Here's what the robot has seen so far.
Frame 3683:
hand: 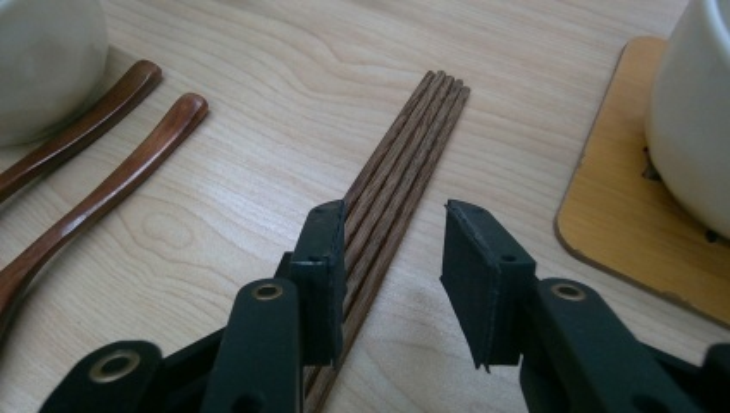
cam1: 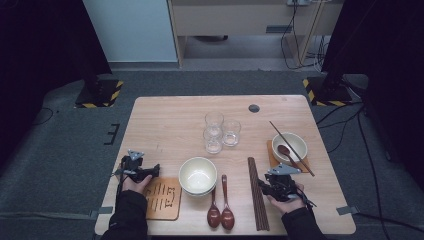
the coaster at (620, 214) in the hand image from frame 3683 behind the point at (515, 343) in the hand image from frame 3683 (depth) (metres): 0.072
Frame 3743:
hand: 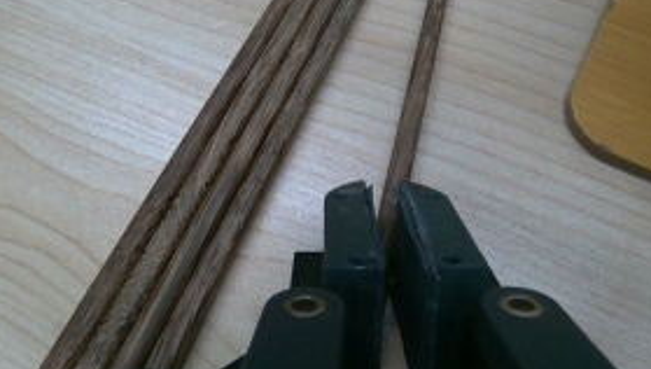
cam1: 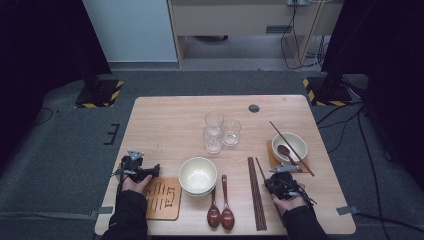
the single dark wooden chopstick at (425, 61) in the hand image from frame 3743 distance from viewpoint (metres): 0.129
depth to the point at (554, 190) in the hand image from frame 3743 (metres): 0.117
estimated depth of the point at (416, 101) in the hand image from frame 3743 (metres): 0.126
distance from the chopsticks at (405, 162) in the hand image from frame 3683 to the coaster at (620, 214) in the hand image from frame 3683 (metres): 0.088
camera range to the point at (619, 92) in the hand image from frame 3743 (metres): 0.120
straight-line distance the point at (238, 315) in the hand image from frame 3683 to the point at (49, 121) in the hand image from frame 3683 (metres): 0.168
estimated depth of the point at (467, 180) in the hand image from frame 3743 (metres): 0.119
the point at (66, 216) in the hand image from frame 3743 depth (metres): 0.123
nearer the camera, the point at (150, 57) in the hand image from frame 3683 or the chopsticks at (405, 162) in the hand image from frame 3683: chopsticks at (405, 162) in the hand image from frame 3683
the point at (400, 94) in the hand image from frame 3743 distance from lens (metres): 0.128
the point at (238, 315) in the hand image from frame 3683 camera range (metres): 0.063
